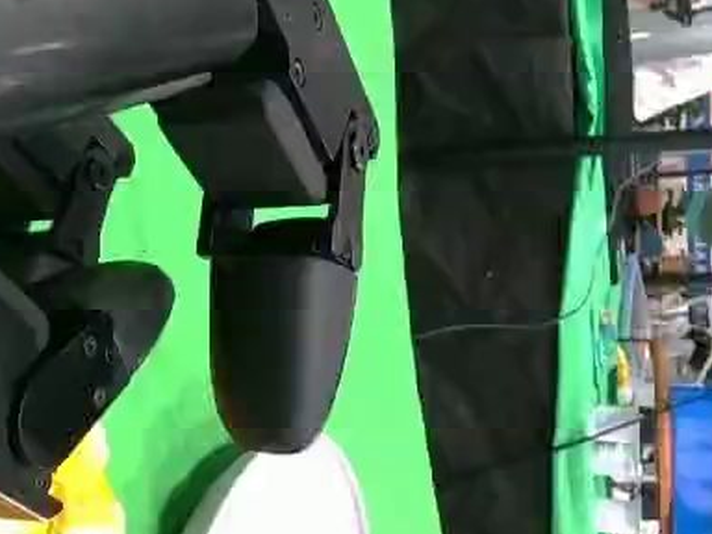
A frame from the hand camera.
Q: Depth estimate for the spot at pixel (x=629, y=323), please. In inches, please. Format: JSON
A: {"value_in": 58.7}
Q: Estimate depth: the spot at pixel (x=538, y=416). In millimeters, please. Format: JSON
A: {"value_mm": 1013}
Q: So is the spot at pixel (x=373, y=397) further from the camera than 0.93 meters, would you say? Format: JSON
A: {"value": false}
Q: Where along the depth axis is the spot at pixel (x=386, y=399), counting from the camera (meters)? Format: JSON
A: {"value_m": 0.506}
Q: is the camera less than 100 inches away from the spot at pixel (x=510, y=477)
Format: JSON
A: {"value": true}
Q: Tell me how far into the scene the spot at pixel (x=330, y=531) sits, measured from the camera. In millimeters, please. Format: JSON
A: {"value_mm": 375}
